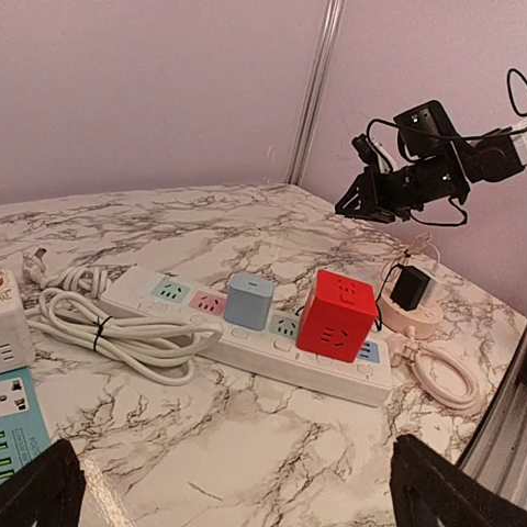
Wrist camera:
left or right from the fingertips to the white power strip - right
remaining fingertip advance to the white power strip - 8.2 inches
